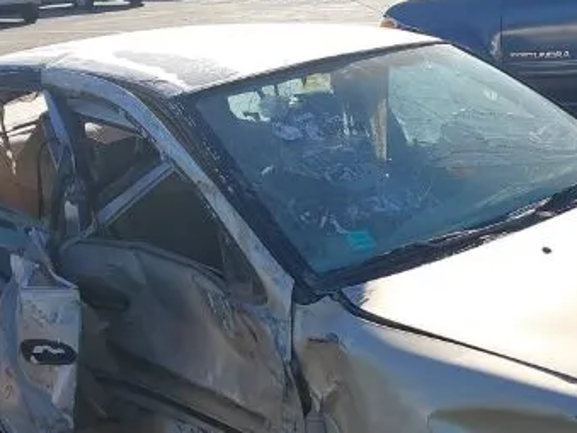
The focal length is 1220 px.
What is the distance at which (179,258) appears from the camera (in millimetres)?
3709

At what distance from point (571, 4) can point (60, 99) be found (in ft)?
15.1

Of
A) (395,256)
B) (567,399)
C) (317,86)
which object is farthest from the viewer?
(317,86)

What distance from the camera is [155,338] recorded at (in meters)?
3.79

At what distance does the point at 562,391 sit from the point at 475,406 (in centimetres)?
22

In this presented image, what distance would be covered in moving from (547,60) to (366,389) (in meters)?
5.49

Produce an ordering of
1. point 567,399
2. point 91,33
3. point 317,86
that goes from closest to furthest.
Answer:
point 567,399, point 317,86, point 91,33

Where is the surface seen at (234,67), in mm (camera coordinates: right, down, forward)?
(-165, -465, 3977)

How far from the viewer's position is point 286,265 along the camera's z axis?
130 inches

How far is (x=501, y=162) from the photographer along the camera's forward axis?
154 inches

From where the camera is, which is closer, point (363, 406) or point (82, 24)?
point (363, 406)

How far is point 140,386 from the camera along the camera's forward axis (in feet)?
12.6

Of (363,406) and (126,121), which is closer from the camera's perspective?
(363,406)

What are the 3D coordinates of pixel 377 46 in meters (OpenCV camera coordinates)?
(0.31, -0.58, 4.29)

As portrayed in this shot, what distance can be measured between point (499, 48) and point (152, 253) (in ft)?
16.2

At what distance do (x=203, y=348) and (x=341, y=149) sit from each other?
0.74m

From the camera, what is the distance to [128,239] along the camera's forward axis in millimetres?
3965

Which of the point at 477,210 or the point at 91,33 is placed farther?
the point at 91,33

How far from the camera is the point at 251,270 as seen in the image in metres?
3.35

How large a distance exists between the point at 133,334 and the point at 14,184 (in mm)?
1394

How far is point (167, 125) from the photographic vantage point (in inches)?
147

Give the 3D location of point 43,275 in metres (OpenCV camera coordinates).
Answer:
(-0.75, 0.19, 3.94)

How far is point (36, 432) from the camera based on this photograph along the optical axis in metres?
3.96
